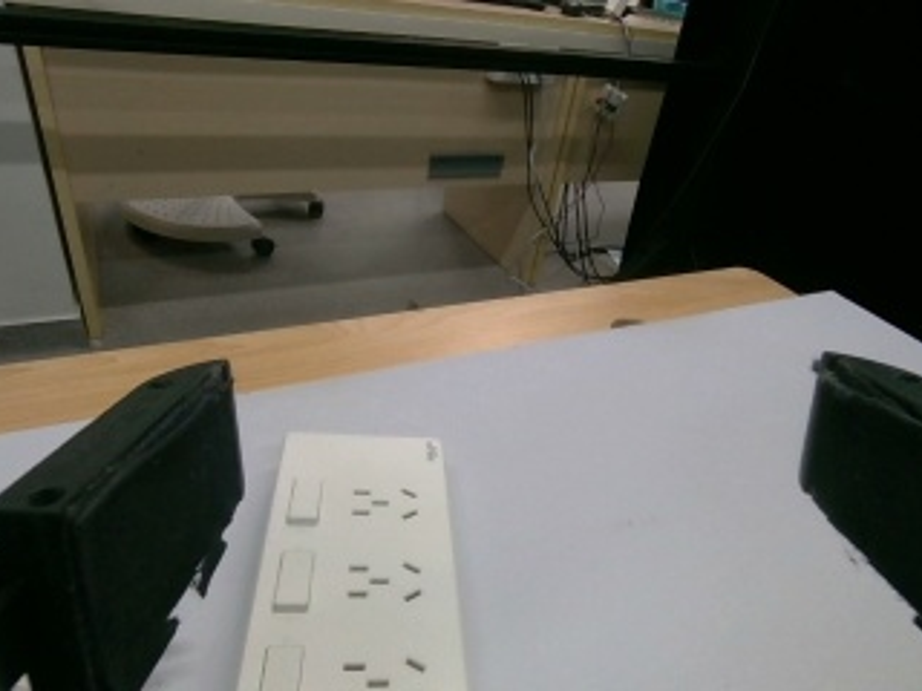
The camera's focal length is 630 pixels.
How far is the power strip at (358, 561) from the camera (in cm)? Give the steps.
Physical span ≈ 8.2 cm
Endpoints: (263, 561), (453, 561)
Span in the image = 453 - 263 = 190 px
Distance = focal length · physical span / span in the image = 630 · 8.2 / 190 = 27.2 cm
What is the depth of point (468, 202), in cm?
216.6
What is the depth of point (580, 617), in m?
0.291
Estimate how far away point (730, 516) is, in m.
0.360
